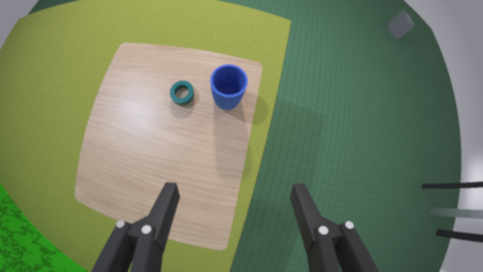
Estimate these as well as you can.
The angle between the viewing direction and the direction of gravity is 12 degrees.
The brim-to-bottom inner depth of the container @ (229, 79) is 78 mm.
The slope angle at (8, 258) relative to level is 90 degrees.
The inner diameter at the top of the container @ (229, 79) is 58 mm.
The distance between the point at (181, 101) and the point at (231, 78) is 114 mm.
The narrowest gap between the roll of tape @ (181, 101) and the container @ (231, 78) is 41 mm.
